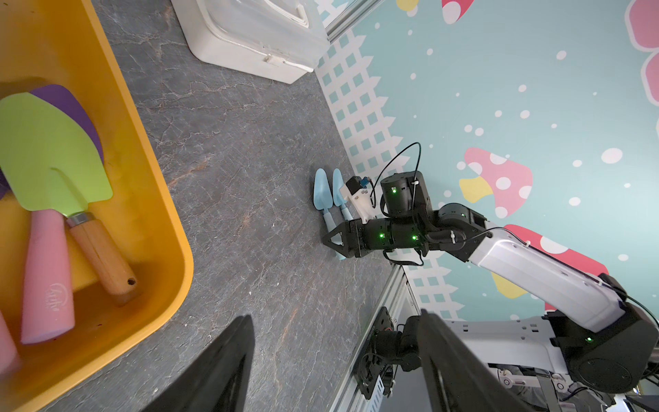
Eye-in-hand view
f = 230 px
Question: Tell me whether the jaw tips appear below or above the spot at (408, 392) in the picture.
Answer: The jaw tips appear above the spot at (408, 392) in the picture.

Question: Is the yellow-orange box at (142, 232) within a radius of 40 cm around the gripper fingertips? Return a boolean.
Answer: True

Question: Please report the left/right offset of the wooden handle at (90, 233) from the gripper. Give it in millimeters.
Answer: Just about 220 mm left.

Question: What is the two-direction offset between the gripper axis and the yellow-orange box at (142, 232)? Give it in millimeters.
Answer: Shift 204 mm left and 53 mm down.

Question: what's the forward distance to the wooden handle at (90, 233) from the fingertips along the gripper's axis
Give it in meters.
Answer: About 0.111 m along the axis.

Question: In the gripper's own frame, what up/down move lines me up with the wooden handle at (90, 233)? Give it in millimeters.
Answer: Go 32 mm down.

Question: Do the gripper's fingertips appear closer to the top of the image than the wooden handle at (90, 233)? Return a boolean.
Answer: False.

